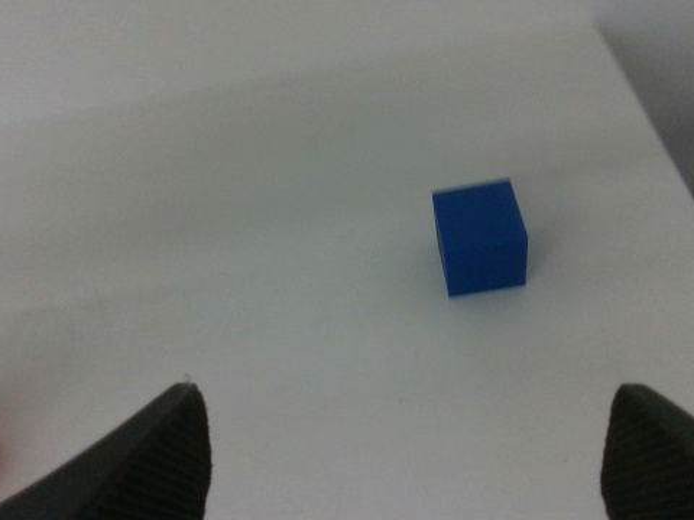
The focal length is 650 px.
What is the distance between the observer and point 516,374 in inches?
14.90

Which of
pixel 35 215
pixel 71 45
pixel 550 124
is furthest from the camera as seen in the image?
pixel 71 45

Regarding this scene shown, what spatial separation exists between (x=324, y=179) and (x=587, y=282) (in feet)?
0.685

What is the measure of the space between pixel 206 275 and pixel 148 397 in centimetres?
9.5

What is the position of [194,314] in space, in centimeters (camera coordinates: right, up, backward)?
(-10.3, -3.7, -44.7)

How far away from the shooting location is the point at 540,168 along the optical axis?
471 mm

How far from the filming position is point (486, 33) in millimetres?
584

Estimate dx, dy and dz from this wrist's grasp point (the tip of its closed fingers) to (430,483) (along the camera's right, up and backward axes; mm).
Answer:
(34, -89, -233)

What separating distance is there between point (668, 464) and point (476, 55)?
1.702 ft

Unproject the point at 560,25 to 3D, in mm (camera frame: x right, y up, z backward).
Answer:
(189, 209, -577)

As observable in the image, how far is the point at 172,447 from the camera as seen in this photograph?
101 mm

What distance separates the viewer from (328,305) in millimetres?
432

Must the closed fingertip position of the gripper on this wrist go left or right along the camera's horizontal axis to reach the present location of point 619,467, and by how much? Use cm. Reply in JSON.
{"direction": "right", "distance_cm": 3.5}

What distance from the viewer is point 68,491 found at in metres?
0.081

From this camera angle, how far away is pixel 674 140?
2.321 feet

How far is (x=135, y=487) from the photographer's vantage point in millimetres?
88

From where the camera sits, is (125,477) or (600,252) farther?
(600,252)

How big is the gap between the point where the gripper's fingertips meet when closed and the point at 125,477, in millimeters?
51

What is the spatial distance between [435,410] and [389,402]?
2.8 centimetres

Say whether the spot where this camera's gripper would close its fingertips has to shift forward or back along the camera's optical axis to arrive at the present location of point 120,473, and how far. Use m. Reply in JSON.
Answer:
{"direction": "back", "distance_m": 0.033}

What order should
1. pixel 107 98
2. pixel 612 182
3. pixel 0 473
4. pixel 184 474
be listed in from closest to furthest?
1. pixel 184 474
2. pixel 0 473
3. pixel 612 182
4. pixel 107 98

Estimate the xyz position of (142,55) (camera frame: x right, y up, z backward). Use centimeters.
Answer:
(-18.2, 18.2, -59.2)

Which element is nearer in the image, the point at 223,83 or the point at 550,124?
the point at 550,124

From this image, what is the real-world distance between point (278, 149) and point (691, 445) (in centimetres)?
47.1

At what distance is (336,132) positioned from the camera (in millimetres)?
535

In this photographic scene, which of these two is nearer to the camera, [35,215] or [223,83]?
[35,215]

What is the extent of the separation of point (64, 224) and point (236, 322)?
0.185 m
